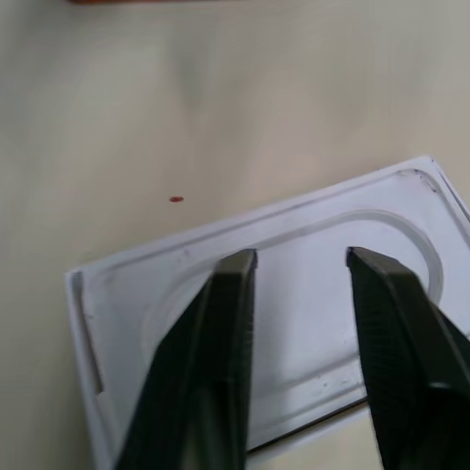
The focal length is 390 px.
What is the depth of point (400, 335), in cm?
6.4
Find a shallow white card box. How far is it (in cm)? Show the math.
Location: (400, 211)
Edges: (260, 209), (325, 415)
Apparent span = sqrt((325 - 260)^2 + (415 - 209)^2) = 216 px
Actual span: about 8.4 cm
Depth = focal length * actual span / apparent span = 390 * 8.4 / 216 = 15.2 cm
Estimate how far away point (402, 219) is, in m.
0.163
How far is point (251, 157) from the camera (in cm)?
20.7
